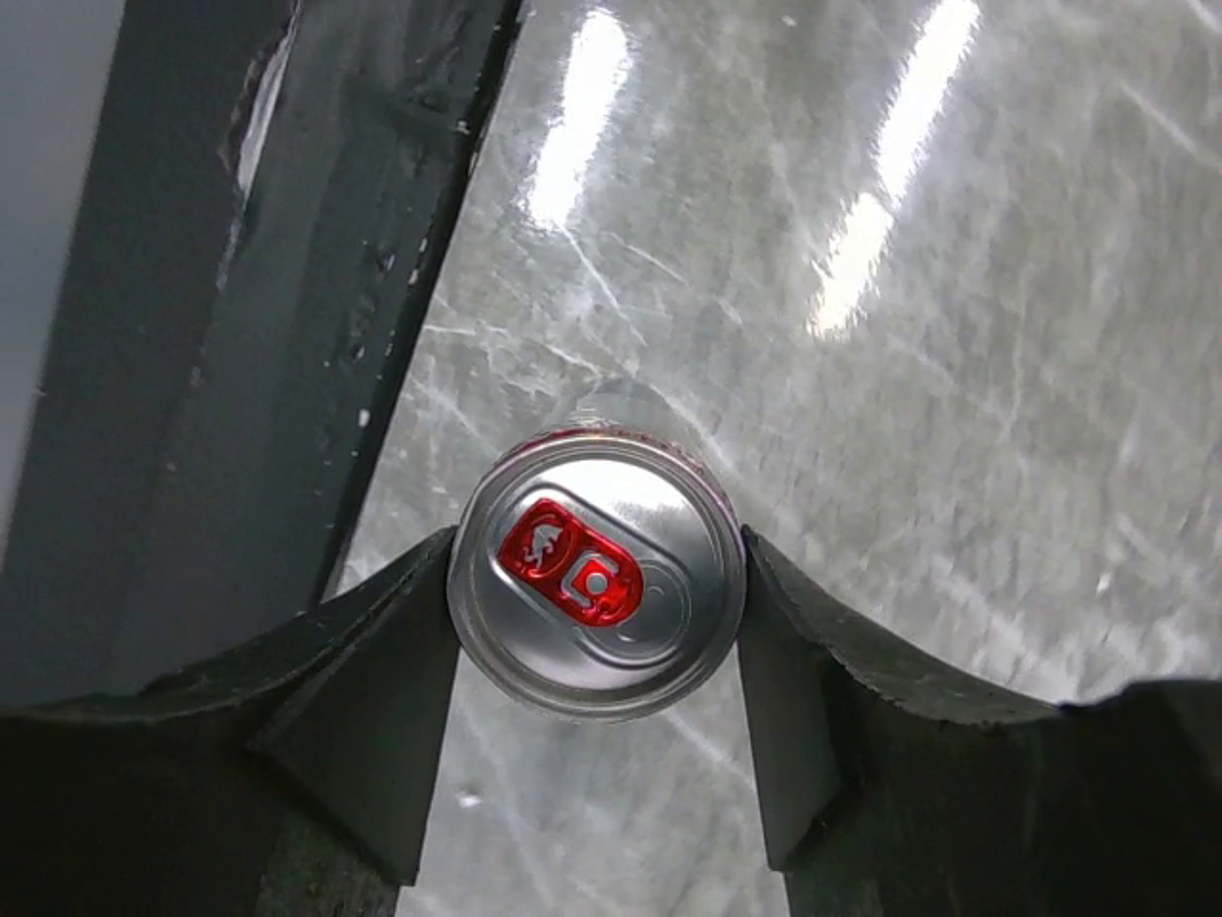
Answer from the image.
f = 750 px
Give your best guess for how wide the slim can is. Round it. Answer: about 5 cm
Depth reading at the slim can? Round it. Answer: about 13 cm
